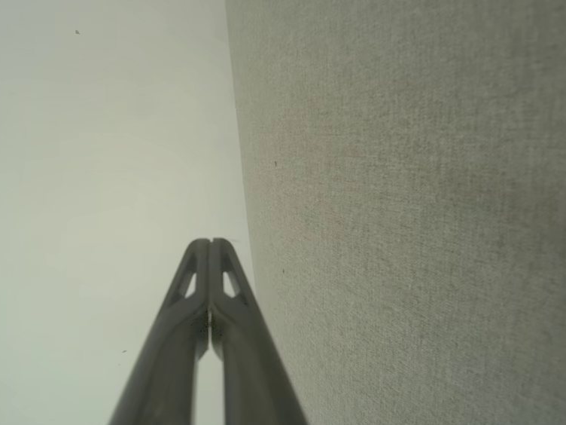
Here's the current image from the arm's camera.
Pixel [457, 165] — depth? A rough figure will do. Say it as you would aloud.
One hundred twenty-two millimetres

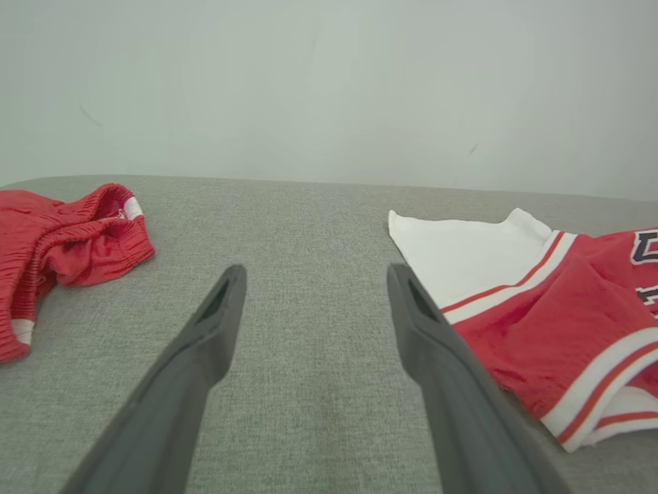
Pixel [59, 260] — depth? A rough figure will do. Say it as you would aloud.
One hundred ninety-two millimetres

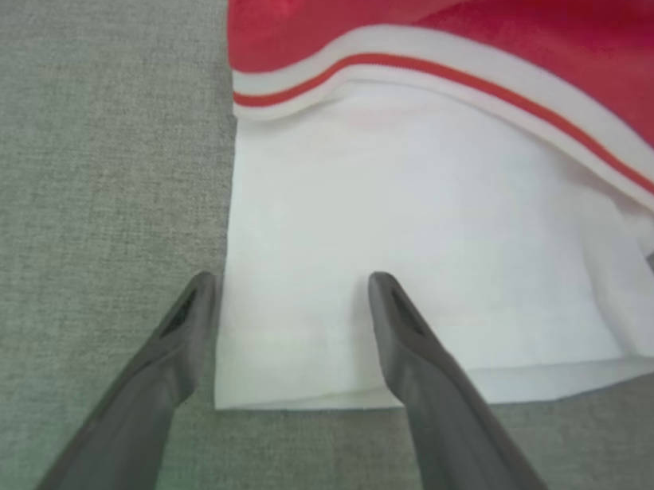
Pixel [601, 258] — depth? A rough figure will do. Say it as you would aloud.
One hundred eighteen millimetres

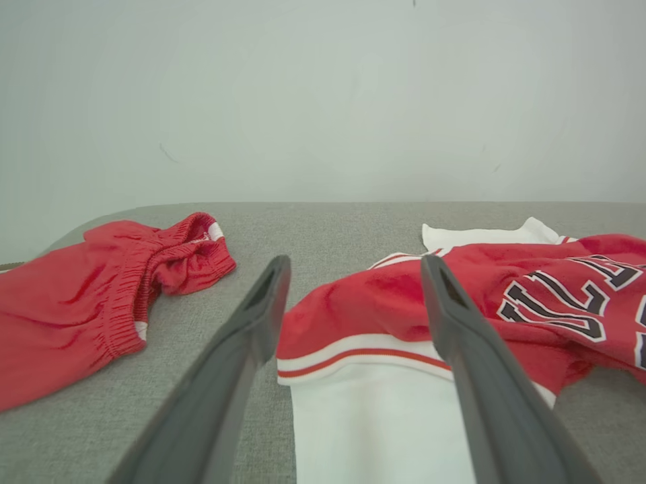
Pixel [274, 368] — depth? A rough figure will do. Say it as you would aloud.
Two hundred six millimetres

